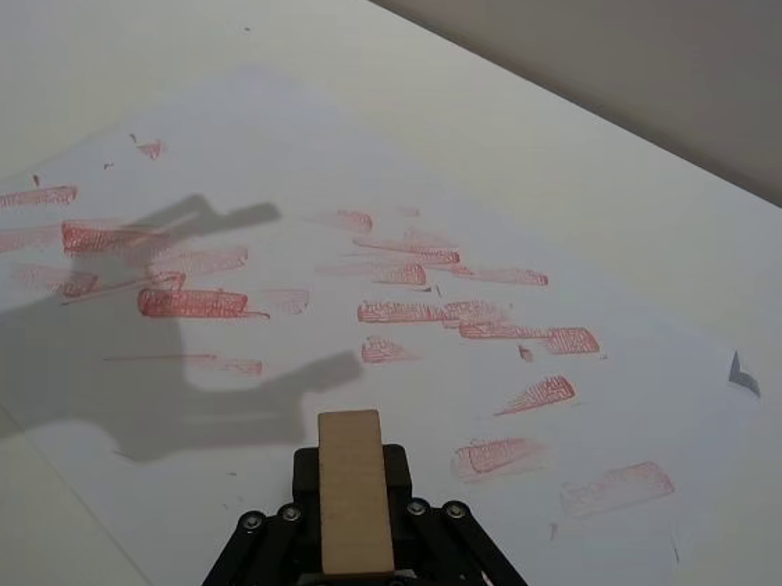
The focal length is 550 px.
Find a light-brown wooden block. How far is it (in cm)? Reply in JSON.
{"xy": [354, 492], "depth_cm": 13.9}
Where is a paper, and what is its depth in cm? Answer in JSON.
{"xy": [170, 326], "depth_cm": 21.1}
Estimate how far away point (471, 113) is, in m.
0.285
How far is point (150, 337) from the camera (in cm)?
20.8
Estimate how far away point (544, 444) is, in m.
0.197
